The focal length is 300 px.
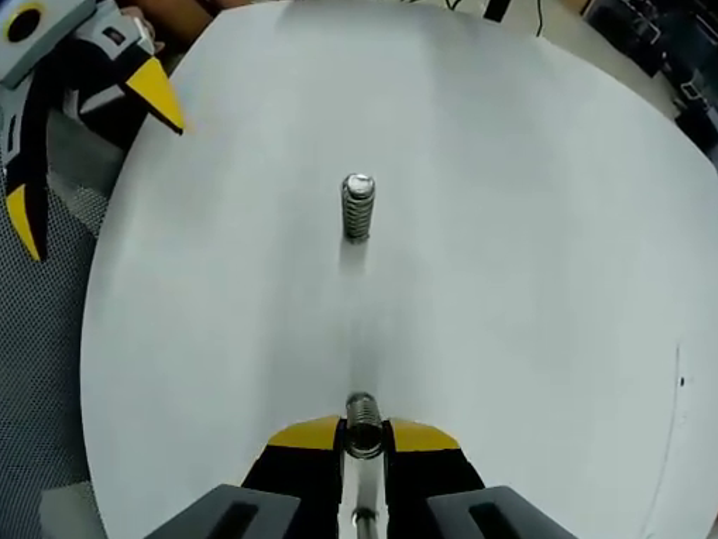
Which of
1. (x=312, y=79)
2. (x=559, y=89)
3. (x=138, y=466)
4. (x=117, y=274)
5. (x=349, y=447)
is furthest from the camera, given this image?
(x=559, y=89)

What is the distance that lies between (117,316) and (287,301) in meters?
0.132

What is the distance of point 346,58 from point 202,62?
0.161 meters

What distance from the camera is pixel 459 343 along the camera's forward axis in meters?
0.167

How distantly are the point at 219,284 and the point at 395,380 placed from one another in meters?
0.121

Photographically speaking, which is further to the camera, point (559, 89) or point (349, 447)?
point (559, 89)

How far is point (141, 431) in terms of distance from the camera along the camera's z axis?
0.140m

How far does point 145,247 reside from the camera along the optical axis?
17.6cm

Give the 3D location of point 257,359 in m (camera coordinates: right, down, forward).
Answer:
(-0.059, 0.051, 0.159)

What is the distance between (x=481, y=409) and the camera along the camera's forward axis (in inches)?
6.12

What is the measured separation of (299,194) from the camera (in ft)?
0.621

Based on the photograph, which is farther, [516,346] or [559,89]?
[559,89]

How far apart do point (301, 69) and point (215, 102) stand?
0.083 meters

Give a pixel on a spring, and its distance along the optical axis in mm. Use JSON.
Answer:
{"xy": [361, 414], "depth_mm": 118}

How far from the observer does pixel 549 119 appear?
22.9cm

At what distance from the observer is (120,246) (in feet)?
0.576

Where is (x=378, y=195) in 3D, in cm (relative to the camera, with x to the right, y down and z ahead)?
(1.3, -4.9, 19.1)

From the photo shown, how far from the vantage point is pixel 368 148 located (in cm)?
20.1
